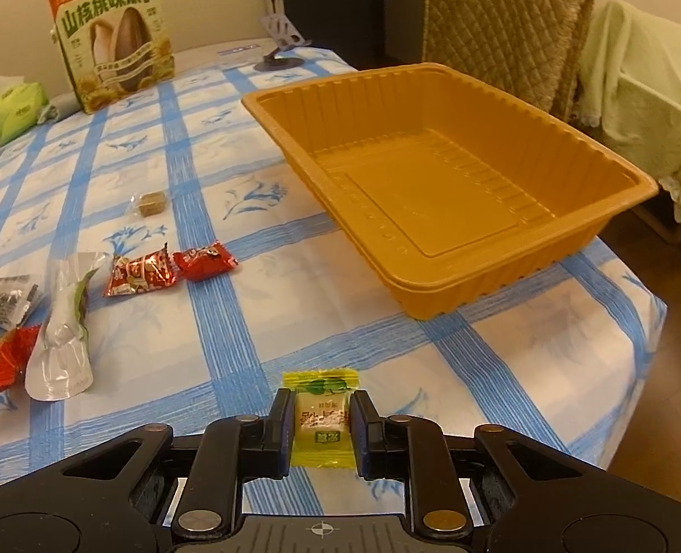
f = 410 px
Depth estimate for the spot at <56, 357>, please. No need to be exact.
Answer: 0.20 meters
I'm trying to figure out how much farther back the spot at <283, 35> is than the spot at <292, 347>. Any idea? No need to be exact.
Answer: 0.39 meters
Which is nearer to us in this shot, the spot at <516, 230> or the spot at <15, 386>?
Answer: the spot at <15, 386>
